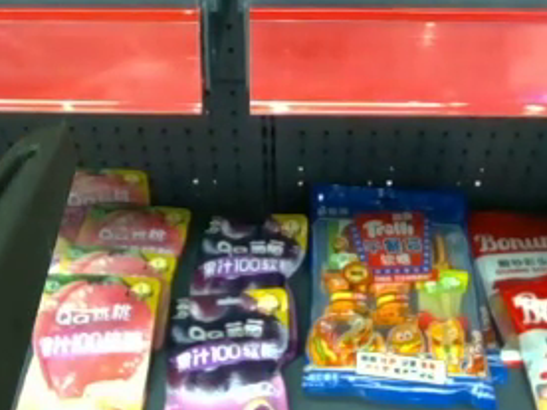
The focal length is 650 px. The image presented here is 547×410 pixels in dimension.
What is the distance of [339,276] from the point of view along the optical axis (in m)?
0.61

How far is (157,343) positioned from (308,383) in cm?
14.3

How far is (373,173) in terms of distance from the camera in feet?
2.33

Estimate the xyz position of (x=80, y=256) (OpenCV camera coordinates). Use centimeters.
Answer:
(-19.3, 5.1, 65.5)

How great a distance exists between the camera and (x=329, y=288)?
605mm

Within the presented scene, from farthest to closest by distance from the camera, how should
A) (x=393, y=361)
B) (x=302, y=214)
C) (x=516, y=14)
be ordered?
(x=302, y=214) → (x=393, y=361) → (x=516, y=14)

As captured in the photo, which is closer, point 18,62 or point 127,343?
point 18,62

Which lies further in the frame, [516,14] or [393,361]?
[393,361]

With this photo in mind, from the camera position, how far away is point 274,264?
0.65 metres

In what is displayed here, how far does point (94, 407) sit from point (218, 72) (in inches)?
15.54

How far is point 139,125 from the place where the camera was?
0.69 meters

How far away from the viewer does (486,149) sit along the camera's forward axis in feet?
2.27

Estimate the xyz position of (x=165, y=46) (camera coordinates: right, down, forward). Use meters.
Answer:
(-0.040, -0.060, 0.242)

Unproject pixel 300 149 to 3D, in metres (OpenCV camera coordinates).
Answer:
(0.029, -0.060, 0.695)

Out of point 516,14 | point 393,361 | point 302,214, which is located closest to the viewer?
point 516,14

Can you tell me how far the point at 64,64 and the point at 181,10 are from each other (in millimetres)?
50

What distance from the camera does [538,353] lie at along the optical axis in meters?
0.56

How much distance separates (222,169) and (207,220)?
0.06 meters

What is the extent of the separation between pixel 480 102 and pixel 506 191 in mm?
512

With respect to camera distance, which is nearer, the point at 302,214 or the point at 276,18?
the point at 276,18

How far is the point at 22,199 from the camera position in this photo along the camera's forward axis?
0.10 meters

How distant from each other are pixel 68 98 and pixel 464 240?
0.49 meters

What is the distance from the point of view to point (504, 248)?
0.65 m
